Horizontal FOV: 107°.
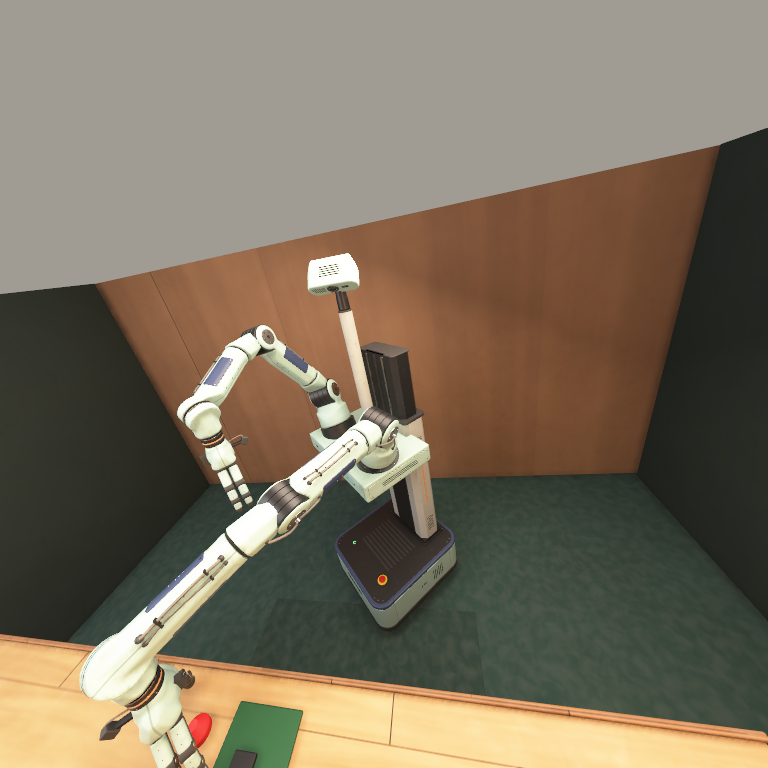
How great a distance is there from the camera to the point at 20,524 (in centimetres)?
149.0

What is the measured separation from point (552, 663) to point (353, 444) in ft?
4.403

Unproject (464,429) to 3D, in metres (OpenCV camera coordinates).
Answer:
(0.579, 0.327, 2.019)

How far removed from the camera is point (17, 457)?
1502 millimetres

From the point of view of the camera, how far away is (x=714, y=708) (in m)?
1.016

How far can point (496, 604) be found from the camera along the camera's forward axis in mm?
1417

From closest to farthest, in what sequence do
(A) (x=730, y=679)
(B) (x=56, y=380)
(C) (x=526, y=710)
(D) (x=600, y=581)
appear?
(C) (x=526, y=710) → (A) (x=730, y=679) → (D) (x=600, y=581) → (B) (x=56, y=380)

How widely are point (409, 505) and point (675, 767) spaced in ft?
3.467

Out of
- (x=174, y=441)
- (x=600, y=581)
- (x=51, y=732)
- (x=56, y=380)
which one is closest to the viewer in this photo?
(x=51, y=732)

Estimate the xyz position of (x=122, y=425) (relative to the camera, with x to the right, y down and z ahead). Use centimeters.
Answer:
(-186.3, 29.6, 200.1)

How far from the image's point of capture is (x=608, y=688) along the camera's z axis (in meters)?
1.103

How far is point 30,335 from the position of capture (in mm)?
1594

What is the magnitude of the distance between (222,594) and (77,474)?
45.77 inches

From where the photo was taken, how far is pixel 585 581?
1439mm

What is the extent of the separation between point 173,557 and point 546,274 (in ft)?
10.021

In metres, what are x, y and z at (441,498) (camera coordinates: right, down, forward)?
(0.423, 0.843, 2.068)

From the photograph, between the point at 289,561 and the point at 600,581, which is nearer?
the point at 600,581

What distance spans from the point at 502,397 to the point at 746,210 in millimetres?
1267

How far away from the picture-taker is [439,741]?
1.815 ft

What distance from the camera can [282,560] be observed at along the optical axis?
1.844 m

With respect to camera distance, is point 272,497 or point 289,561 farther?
point 289,561

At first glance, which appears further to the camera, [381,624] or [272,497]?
[381,624]

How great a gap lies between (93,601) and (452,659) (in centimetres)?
217.9
